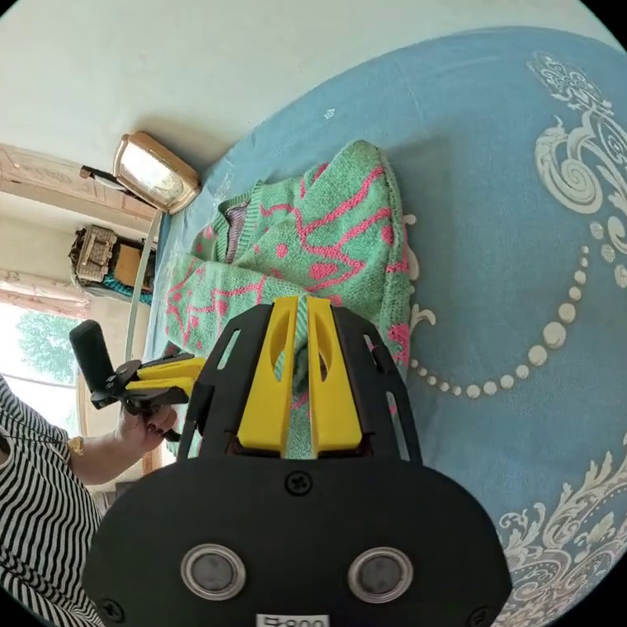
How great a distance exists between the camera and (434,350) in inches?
6.83

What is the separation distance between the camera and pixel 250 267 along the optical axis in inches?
12.21

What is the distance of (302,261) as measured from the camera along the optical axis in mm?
257

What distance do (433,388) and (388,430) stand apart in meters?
0.131

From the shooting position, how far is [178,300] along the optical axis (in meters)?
0.438

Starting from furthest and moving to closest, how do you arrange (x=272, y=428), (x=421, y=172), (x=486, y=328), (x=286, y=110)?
(x=286, y=110), (x=421, y=172), (x=486, y=328), (x=272, y=428)

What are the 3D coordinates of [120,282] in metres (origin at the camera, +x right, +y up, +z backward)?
(-1.779, 0.271, -1.657)

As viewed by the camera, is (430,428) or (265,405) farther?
(430,428)

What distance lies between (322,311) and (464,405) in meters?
0.140

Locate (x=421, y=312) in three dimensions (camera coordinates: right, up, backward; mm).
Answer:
(92, 1, -184)

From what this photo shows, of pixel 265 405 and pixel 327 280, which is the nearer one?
pixel 265 405

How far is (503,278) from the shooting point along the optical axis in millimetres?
142

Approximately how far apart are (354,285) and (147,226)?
2006 millimetres

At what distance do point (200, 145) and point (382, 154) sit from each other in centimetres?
63.3

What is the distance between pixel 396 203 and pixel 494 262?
9.6 cm

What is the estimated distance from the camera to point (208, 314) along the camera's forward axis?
0.356m

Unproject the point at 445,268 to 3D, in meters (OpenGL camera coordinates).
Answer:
(0.111, 0.037, -0.174)

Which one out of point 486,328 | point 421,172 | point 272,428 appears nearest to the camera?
point 272,428

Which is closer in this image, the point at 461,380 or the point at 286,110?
the point at 461,380

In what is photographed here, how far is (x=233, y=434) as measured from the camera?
0.060 m

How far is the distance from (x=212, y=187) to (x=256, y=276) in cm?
45.9

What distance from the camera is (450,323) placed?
16.7cm

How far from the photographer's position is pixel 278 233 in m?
0.266
